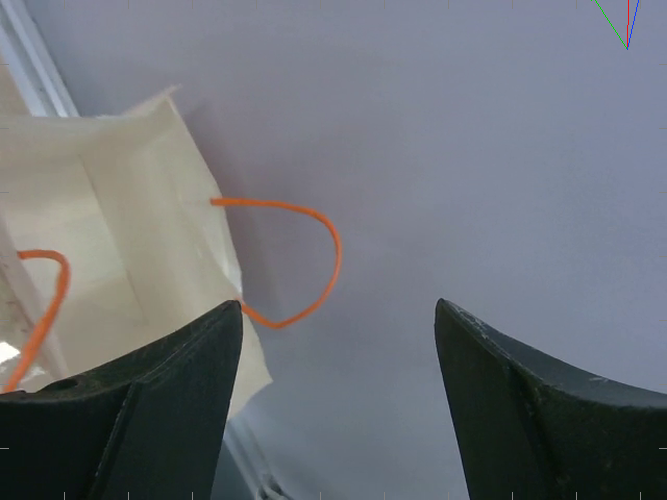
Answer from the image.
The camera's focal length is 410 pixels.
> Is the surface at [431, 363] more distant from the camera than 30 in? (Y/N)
N
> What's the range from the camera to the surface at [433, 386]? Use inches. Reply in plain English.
Depth: 12.4 in.
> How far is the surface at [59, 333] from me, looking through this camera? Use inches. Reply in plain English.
Somewhere near 17.3 in.
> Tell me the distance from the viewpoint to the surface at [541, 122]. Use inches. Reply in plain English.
I'd say 8.0 in.
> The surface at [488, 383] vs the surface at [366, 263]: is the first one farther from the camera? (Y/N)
N
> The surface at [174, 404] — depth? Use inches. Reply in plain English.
Looks like 3.3 in.
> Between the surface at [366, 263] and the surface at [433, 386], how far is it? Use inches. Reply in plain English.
The distance is about 4.3 in.
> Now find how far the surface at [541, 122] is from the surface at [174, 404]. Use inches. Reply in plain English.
~8.1 in
